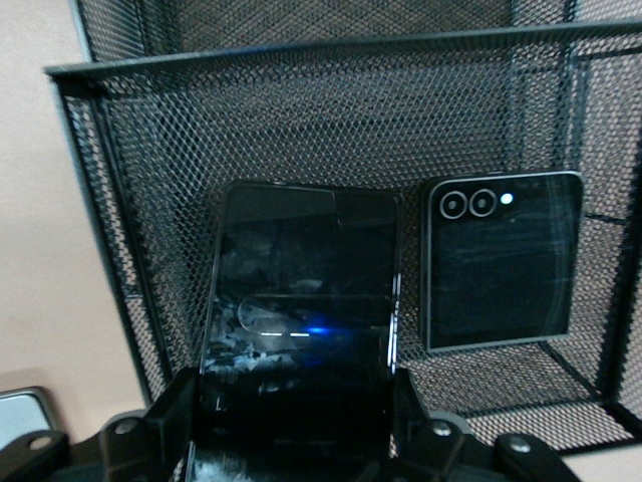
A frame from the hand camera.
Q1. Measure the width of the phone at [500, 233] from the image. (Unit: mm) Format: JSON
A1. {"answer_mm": 72}

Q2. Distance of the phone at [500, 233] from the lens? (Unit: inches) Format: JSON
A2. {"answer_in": 6.7}

